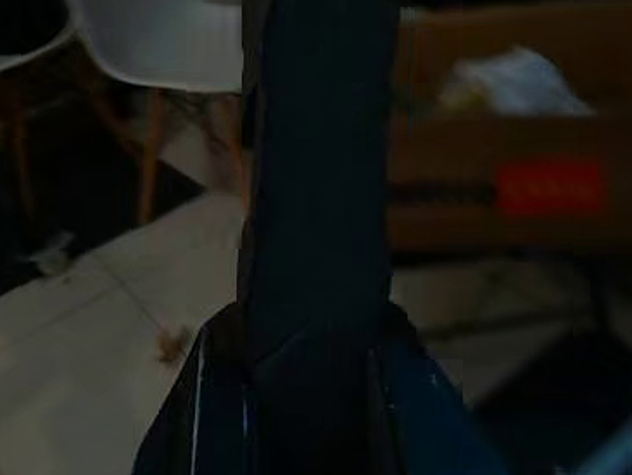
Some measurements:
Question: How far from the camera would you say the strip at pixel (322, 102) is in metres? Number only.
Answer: 0.089

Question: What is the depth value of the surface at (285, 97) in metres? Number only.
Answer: 0.088

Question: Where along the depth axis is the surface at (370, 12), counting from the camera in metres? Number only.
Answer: 0.089

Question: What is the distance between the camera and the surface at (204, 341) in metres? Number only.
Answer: 0.099

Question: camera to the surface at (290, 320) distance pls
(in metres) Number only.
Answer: 0.085

